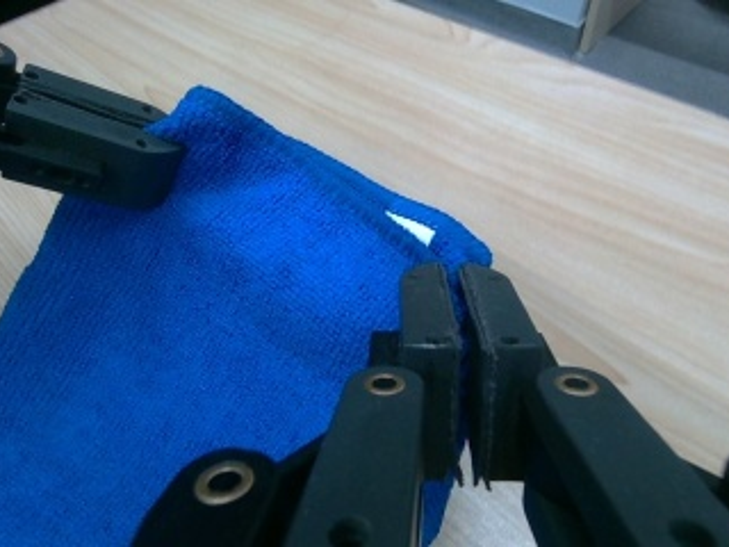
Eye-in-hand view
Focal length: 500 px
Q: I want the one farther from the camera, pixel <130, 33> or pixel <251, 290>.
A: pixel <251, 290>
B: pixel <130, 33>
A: B
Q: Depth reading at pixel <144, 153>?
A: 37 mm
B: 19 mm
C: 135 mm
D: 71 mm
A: C
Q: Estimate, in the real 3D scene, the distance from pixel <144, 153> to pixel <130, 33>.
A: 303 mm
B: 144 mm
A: A
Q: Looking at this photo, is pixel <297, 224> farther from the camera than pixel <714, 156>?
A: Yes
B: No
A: B
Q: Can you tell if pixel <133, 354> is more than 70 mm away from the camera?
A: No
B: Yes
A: B
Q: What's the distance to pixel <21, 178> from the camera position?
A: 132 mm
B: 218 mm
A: A
